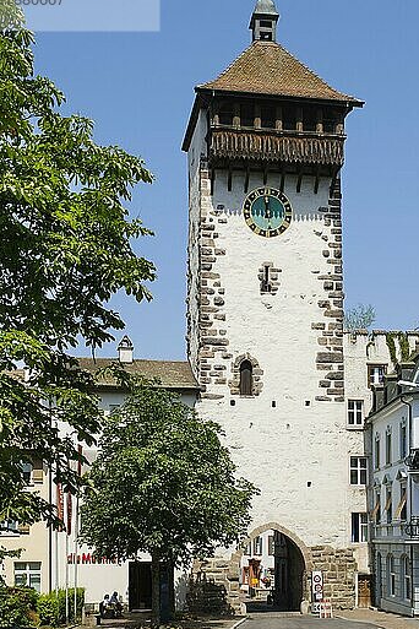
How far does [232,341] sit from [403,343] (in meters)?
10.3

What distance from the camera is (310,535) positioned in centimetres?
5007

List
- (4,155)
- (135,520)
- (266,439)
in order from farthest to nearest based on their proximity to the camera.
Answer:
(266,439) → (135,520) → (4,155)

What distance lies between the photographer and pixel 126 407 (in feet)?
142

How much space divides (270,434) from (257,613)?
811 centimetres

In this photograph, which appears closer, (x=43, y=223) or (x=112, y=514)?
(x=43, y=223)

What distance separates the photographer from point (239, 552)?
49541mm

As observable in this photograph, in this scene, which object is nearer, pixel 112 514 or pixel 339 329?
pixel 112 514

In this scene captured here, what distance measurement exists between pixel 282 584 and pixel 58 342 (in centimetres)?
4178

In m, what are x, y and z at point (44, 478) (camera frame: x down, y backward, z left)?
(7.10, -49.08, 7.12)

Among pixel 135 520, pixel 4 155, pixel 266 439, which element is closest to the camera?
pixel 4 155

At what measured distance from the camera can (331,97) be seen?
5215cm

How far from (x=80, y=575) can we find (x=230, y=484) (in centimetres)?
921

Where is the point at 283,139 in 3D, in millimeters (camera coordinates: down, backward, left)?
(-7959, -51400, -3367)

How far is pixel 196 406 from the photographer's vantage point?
50278mm

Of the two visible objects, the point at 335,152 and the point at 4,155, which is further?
the point at 335,152

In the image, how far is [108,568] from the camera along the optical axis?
4929cm

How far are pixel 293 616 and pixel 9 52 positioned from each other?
120 ft

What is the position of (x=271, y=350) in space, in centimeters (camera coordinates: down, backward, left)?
(160, -5117, -280)

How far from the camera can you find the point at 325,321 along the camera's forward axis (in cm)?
5189

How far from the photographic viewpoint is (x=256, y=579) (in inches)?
2913

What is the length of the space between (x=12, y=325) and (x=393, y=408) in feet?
116

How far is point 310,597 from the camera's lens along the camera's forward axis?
50.0 m
